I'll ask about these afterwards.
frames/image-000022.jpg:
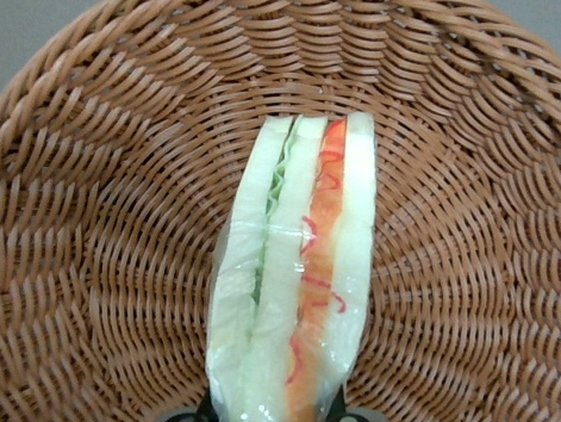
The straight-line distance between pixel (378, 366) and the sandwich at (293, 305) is 4.5 inches.
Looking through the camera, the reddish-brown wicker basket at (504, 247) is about 8.6 inches away.
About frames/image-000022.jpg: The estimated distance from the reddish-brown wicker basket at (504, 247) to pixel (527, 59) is 3.6 inches.
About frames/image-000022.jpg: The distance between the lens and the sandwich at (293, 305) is 5.3 inches.
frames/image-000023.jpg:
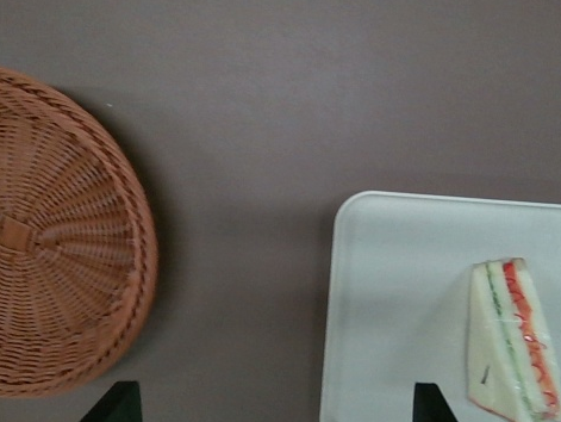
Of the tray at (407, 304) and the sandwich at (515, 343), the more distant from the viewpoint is the tray.
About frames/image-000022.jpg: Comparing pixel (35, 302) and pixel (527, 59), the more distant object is pixel (35, 302).
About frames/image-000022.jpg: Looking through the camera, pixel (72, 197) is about 8.8 inches away.
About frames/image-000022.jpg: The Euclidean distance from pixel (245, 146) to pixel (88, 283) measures 4.2 inches.
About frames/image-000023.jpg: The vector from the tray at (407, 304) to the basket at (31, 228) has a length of 14.3 inches.
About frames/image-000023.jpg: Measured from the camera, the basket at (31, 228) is 17.6 inches away.
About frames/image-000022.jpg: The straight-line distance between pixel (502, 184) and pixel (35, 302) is 9.0 inches.
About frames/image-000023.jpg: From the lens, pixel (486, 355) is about 15.2 inches away.
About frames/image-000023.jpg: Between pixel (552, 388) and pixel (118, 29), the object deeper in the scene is pixel (118, 29).
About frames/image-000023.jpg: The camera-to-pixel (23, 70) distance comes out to 17.4 inches.
